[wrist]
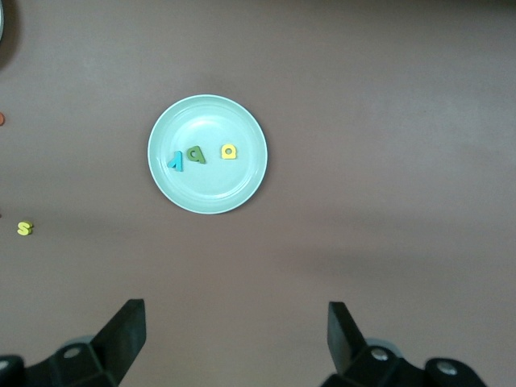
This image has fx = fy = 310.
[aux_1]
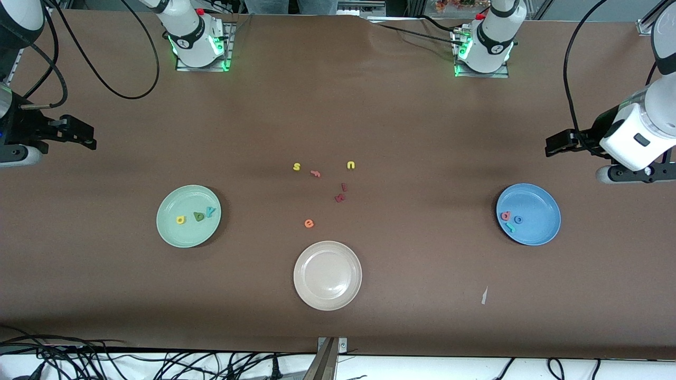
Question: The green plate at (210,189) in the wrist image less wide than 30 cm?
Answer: Yes

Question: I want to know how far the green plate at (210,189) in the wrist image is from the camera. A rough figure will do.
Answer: ~55 cm

